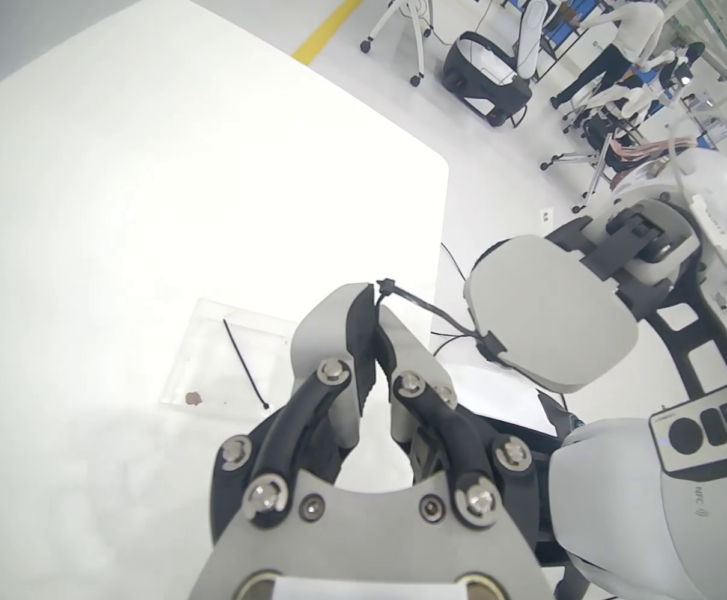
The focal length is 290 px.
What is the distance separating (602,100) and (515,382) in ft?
11.25

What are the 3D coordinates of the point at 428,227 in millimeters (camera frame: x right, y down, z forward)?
(112, -125, 495)

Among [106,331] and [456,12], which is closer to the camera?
[106,331]

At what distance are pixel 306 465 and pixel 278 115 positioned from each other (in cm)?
51.1

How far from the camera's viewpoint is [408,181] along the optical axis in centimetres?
52.2

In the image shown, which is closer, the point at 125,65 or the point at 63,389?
the point at 63,389

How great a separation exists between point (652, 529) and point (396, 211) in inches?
20.25

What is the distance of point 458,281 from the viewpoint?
1518 mm

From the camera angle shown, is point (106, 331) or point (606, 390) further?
point (606, 390)

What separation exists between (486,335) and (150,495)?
0.928 feet

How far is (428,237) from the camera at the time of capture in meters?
0.48

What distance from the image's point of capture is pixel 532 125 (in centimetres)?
268.1

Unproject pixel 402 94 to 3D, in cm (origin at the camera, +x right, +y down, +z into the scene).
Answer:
(26.2, -141.0, 194.9)

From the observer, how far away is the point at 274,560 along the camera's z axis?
0.05m

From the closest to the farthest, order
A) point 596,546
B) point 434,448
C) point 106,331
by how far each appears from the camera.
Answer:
1. point 434,448
2. point 106,331
3. point 596,546

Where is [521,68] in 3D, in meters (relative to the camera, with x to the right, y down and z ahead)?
(1.159, -1.715, 2.014)

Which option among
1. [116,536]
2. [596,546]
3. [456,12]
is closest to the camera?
[116,536]

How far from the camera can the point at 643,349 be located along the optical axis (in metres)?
2.07

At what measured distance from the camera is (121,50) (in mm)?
367

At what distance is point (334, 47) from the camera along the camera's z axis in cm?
183.7

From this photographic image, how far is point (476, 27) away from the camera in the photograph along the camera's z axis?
3031 mm

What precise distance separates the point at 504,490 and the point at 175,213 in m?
0.38

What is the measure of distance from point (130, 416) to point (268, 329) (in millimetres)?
138
